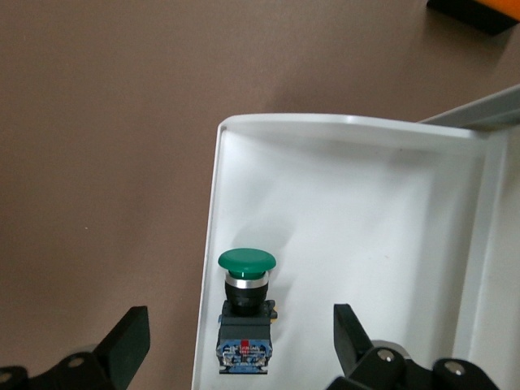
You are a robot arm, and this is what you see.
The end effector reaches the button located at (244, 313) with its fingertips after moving 0 mm to the right, 20 mm down and 37 mm forward.
